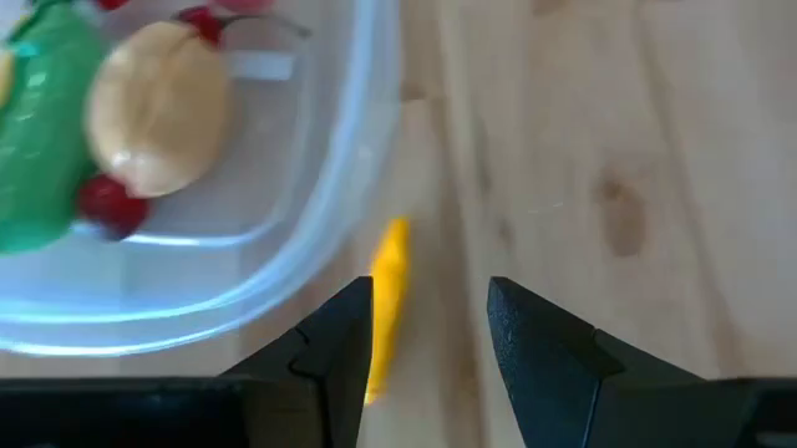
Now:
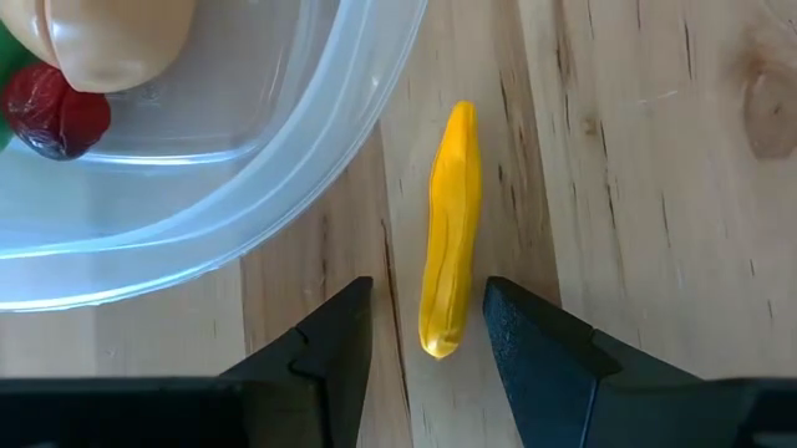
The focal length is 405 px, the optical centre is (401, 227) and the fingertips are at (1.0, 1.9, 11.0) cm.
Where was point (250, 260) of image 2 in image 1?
[246, 329]
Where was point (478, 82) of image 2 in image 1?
[420, 201]
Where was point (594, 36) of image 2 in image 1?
[505, 171]
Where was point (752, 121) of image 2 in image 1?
[612, 228]
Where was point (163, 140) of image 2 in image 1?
[188, 227]
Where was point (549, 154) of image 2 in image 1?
[474, 252]
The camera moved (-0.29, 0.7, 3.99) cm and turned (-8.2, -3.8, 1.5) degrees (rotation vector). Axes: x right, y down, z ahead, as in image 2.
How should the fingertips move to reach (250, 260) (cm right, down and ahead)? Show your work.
In image 1: (246, 329)
Lens distortion: small
With the camera's turn undone = (246, 329) rotated by (8.2, 3.8, -1.5) degrees = (281, 271)
Shift in x = 281 − 250 = 31 px
Pixels from centre = 281 − 401 = -120 px
Depth = (focal length × move right − pixels from centre × move ahead) ÷ shift = (405 × (-0.29) − (-120) × 3.99) ÷ 31 = (-117.45 − (-478.8)) ÷ 31 = 361.35 ÷ 31 = 11.7 cm
Right of the camera = (x − centre x) × depth ÷ focal length = (250 − 401) × 11.7 ÷ 405 = -4.4 cm
Down from the camera = (y − centre y) × depth ÷ focal length = (260 − 227) × 11.7 ÷ 405 = 1.0 cm
Offset = (right, down, depth) − fingertips = (-4.4, 1.0, 11.7) − (1.0, 1.9, 11.0) = (-5.4, -0.9, 0.7) cm
Is that point where the fingertips would close? no
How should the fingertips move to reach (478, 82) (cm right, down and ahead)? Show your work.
In image 1: (420, 201)
Lens distortion: small
With the camera's turn undone = (420, 201) rotated by (8.2, 3.8, -1.5) degrees = (446, 141)
Shift in y = 141 − 82 = 59 px
Pixels from centre = 141 − 227 = -86 px
Depth = (focal length × move down − pixels from centre × move ahead) ÷ shift = (405 × 0.7 − (-86) × 3.99) ÷ 59 = (283.5 − (-343.14)) ÷ 59 = 626.64 ÷ 59 = 10.6 cm
Right of the camera = (x − centre x) × depth ÷ focal length = (478 − 401) × 10.6 ÷ 405 = 2.0 cm
Down from the camera = (y − centre y) × depth ÷ focal length = (82 − 227) × 10.6 ÷ 405 = -3.8 cm
Offset = (right, down, depth) − fingertips = (2.0, -3.8, 10.6) − (1.0, 1.9, 11.0) = (1.0, -5.7, -0.4) cm
Is that point where the fingertips would close? no
